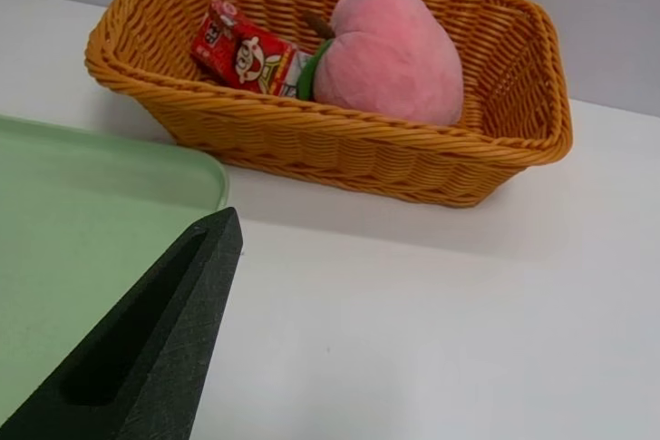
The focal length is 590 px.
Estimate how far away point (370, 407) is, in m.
0.322
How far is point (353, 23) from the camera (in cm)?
39.0
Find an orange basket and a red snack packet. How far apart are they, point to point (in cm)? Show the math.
Orange basket: pixel (373, 161), depth ≈ 38.1 cm
Red snack packet: pixel (243, 60), depth ≈ 40.6 cm
Gap in the image plane ≈ 11.8 cm
Depth gap = 40.6 − 38.1 = 2.5 cm
Total distance = √(gap in the image plane² + depth gap²) = √(11.8² + 2.5²) = 12.1 cm
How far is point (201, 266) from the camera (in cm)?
9.7
